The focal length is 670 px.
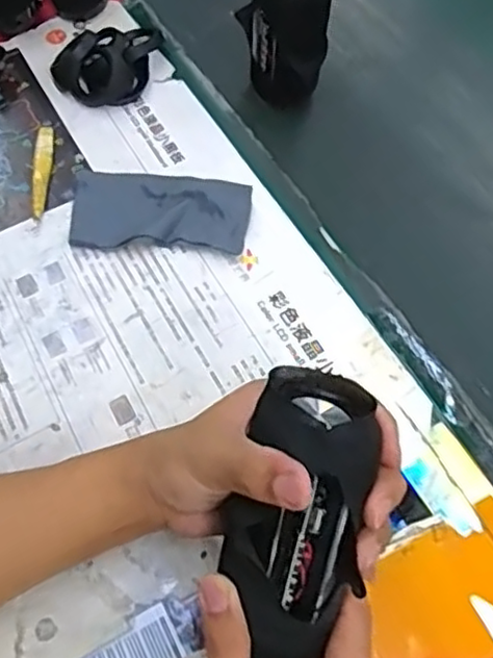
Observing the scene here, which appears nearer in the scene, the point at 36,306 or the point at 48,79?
the point at 36,306

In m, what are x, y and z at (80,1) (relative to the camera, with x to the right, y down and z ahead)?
(-0.175, -0.352, 0.655)

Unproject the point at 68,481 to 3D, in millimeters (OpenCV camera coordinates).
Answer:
(-110, 91, 415)

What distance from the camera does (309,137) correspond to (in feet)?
2.244

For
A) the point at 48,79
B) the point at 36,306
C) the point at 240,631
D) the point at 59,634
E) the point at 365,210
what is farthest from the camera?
the point at 365,210

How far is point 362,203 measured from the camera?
69.4 cm

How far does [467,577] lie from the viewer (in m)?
0.483

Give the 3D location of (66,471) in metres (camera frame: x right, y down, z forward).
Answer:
(-0.113, 0.086, 0.421)

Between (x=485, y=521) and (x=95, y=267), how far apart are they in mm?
333

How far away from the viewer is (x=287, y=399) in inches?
14.86

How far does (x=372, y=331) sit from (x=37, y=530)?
0.942 feet

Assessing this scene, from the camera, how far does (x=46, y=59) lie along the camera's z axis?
2.086ft

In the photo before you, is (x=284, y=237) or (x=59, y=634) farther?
(x=284, y=237)

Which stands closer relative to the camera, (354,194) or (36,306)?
(36,306)

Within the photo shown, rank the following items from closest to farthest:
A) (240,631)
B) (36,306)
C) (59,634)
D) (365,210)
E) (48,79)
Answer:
(240,631), (59,634), (36,306), (48,79), (365,210)

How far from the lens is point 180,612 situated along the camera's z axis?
1.502 ft

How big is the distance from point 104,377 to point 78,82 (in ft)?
0.994

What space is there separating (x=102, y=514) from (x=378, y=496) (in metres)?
0.160

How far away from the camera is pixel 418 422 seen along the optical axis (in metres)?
0.524

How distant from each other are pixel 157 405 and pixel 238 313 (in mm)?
99

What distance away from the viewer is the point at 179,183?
583 mm

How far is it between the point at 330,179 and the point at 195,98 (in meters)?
0.163

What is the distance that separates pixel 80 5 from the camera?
658 millimetres
